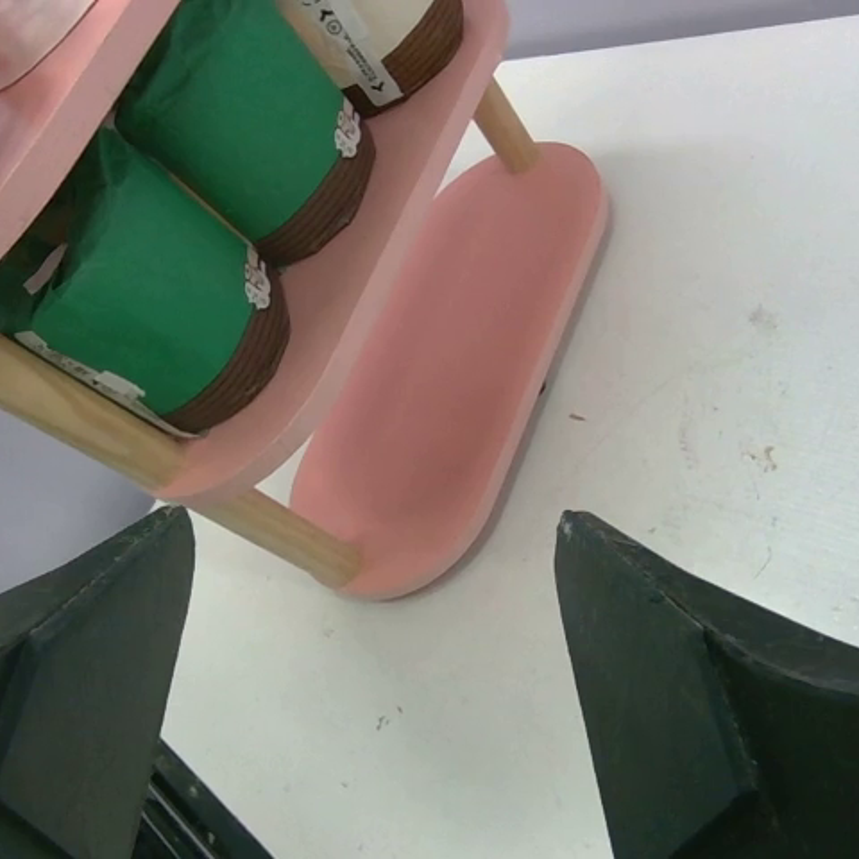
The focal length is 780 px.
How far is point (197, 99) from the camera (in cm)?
37.1
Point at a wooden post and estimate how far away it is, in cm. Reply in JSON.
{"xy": [501, 126], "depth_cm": 60.2}
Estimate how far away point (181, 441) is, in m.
0.430
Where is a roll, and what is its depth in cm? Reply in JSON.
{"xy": [233, 108], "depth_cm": 38.0}
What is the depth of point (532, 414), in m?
0.550
